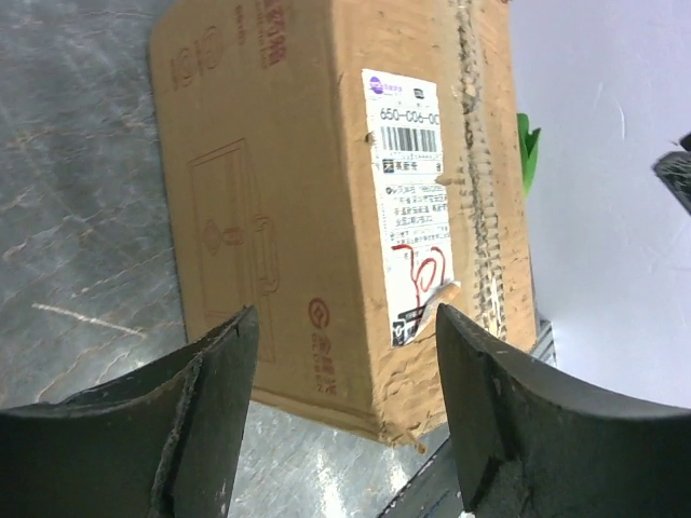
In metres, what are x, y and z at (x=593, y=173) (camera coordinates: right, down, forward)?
(0.425, -0.153, 0.741)

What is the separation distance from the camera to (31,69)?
251 millimetres

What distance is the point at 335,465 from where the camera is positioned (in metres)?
0.422

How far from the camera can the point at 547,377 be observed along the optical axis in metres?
0.084

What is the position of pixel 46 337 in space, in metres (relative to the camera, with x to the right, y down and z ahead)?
(-0.184, 0.047, 0.252)

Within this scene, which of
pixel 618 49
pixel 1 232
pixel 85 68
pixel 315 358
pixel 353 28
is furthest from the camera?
pixel 618 49

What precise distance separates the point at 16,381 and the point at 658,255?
2.824 ft

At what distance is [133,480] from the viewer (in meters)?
0.064

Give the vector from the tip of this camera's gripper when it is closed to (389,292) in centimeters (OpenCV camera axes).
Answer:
(1.9, -0.4, 4.3)

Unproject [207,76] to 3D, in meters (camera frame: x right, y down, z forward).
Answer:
(-0.082, -0.104, 0.238)

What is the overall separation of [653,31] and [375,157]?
0.705 meters

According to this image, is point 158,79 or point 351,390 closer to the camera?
point 351,390

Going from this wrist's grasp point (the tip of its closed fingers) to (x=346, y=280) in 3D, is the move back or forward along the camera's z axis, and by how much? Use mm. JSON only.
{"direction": "forward", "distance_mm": 35}

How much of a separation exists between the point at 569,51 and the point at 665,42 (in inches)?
5.25

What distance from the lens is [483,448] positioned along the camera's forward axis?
9.5cm

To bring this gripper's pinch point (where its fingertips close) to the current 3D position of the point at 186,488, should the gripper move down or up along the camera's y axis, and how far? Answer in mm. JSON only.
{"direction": "down", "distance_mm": 26}

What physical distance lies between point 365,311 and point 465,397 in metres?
0.078

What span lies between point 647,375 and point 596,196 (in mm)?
348

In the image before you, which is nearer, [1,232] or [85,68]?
[1,232]

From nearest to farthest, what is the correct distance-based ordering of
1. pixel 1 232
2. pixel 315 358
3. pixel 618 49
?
pixel 315 358
pixel 1 232
pixel 618 49

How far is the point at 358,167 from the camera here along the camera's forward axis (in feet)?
0.595

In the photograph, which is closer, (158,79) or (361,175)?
(361,175)

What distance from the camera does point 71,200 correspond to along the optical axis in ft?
0.864

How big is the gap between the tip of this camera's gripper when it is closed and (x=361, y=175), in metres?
0.065

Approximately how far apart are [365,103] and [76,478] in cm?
16.8

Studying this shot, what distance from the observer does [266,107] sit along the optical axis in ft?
0.673

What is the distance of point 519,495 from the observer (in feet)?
0.247
